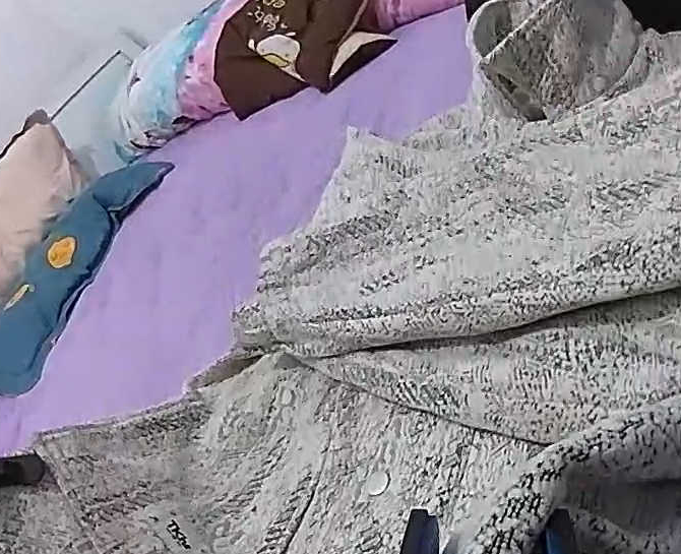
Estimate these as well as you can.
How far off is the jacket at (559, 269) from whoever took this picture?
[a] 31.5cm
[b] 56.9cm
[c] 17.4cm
[a]
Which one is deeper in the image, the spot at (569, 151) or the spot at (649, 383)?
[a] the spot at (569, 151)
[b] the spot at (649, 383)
[a]
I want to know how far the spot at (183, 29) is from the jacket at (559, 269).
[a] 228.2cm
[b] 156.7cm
[b]
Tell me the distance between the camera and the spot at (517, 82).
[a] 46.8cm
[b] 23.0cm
[a]
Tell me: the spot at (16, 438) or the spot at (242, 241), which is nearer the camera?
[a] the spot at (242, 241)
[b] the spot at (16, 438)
[a]
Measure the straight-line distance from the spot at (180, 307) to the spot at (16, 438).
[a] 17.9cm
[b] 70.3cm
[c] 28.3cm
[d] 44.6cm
[d]
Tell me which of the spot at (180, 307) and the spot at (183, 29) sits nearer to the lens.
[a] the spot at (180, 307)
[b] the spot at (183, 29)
[a]
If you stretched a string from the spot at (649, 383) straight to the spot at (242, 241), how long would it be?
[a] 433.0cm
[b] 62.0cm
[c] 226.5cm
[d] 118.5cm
[b]
